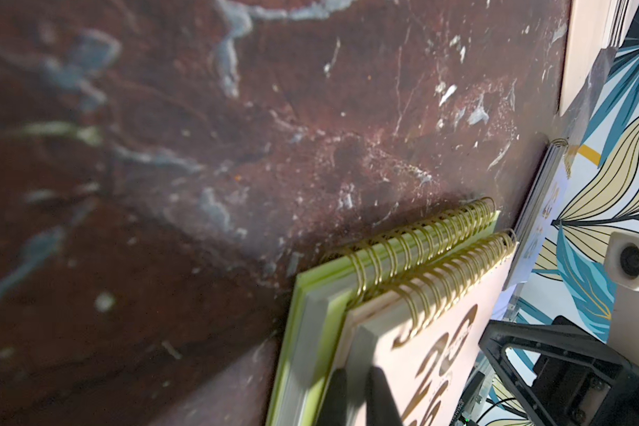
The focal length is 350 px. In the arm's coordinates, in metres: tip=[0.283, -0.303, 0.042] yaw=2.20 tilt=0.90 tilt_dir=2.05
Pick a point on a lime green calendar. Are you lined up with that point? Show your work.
Lime green calendar: pixel (286, 375)
Where the gripper would land, going straight down: (357, 381)
Offset right in the picture ~ -0.009 m
Offset up in the picture ~ -0.004 m
Picture right, in the arm's axes = (cos(yaw), sin(yaw)) = (cos(2.20), sin(2.20)) = (-0.589, 0.808)
Picture up, in the arm's axes = (-sin(yaw), cos(yaw)) = (-0.808, -0.589)
Move = offset right * picture right + offset up * picture up = -0.009 * (-0.589, 0.808) + (-0.004) * (-0.808, -0.589) = (0.009, -0.005) m
Goal = tip + move = (0.283, -0.303) + (0.009, -0.005) = (0.292, -0.308) m
Distance to move = sqrt(0.009**2 + (-0.005)**2) = 0.010 m
Lined up (within 0.02 m)? 0.010 < 0.02, so yes
